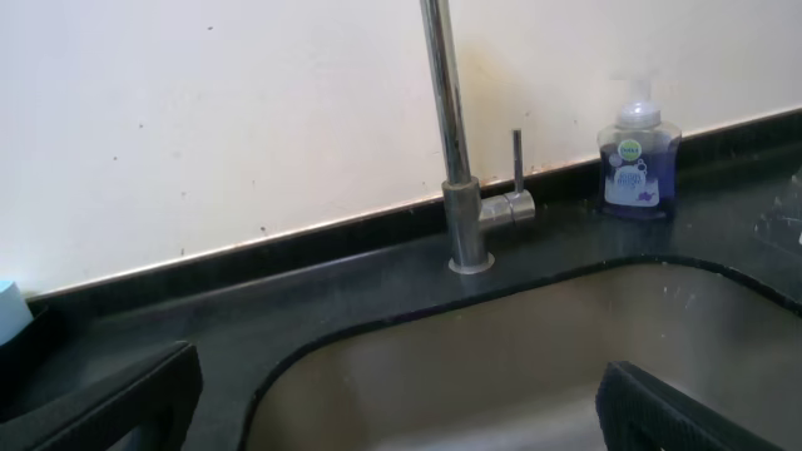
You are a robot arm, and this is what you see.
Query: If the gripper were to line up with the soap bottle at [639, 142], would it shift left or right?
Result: right
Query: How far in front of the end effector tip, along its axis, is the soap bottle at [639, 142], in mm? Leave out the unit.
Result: 336
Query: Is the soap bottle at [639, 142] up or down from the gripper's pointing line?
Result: down
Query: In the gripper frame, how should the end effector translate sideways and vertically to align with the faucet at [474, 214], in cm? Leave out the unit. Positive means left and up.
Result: [-6.6, -9.6]
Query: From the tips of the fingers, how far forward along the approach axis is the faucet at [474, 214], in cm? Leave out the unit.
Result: 28.1
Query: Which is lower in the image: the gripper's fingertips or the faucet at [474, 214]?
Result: the gripper's fingertips
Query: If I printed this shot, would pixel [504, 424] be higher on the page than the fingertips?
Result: no
